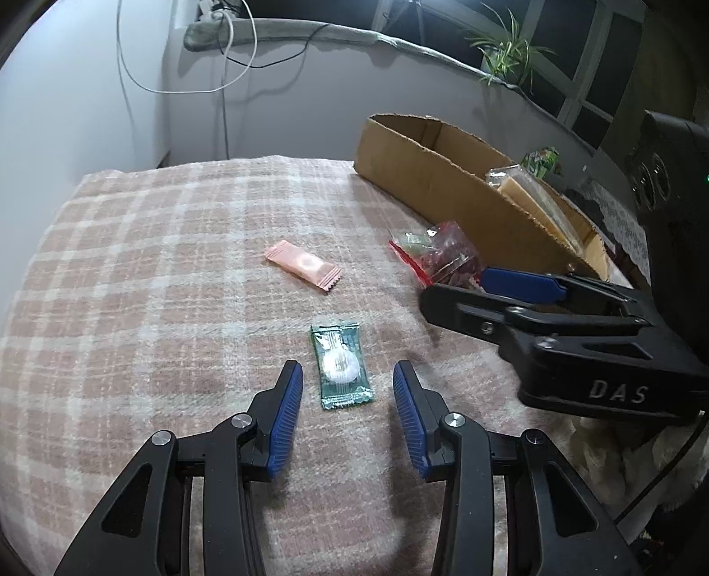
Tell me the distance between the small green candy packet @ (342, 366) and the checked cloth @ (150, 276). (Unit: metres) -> Around 0.13 m
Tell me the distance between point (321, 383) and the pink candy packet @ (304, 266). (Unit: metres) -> Around 0.07 m
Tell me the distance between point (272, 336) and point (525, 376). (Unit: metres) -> Around 0.11 m
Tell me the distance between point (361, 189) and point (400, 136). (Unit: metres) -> Around 0.06 m
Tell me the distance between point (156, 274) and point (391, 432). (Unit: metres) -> Around 0.16 m
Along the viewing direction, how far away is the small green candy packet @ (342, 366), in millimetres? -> Around 127 mm
